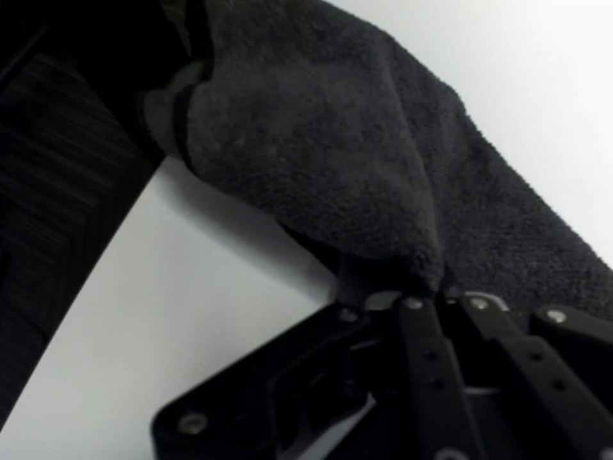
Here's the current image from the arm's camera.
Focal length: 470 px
Query: Would the surface at (471,48) be more than 50 cm from the camera in this shot?
Result: No
Query: Depth reading at the surface at (144,437)?
Result: About 8.1 cm
Query: Tell me the distance from the camera to the surface at (463,303).
Result: About 12.6 cm
Query: Which object lies further away from the lens, the surface at (525,110) or the surface at (388,290)?
Result: The surface at (525,110)
Query: Give the depth of the surface at (27,236) relative to the camera.
Result: About 106.3 cm
Query: Compute the depth of the surface at (75,169) in camera coordinates.
Result: About 110.8 cm
Query: How far do you reckon the surface at (27,236) is from the surface at (144,437)?
Result: About 114.4 cm
